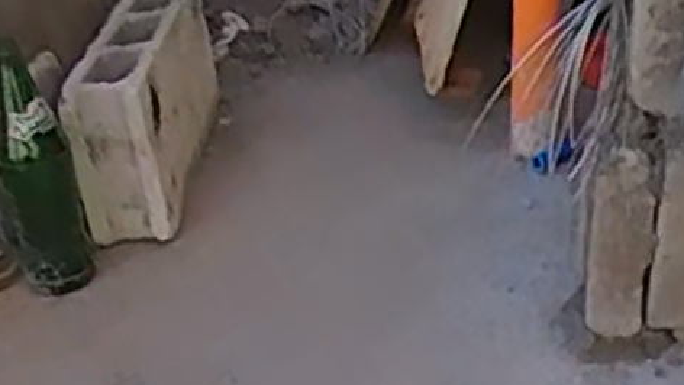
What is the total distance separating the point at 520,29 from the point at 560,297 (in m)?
0.400

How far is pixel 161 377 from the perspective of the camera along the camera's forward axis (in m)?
1.083

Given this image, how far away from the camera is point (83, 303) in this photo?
1.223 m

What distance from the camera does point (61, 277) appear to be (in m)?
1.250

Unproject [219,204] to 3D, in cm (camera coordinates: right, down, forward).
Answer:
(-16.1, 1.6, 142.6)

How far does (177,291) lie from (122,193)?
197 millimetres

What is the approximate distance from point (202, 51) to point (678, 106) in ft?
2.556

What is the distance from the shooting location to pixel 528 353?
106.1cm

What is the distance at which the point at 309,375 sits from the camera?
107.1 cm

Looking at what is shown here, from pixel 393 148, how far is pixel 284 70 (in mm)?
430

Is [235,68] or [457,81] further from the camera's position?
[235,68]

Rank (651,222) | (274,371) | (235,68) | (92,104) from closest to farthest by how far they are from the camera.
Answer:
1. (651,222)
2. (274,371)
3. (92,104)
4. (235,68)

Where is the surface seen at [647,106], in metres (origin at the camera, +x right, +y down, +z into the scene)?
(0.258, -0.073, 0.919)

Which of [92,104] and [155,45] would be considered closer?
[92,104]

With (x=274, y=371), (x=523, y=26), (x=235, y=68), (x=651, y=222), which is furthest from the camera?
(x=235, y=68)

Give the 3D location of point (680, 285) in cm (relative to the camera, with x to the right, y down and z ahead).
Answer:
(31.5, 8.7, 100.5)

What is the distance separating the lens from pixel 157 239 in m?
1.352

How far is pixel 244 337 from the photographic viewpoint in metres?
1.091

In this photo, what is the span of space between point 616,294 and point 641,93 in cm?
20.3

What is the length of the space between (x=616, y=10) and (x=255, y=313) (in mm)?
463

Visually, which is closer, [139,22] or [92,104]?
[92,104]

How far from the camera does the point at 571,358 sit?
1048 millimetres

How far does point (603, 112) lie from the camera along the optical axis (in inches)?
38.37
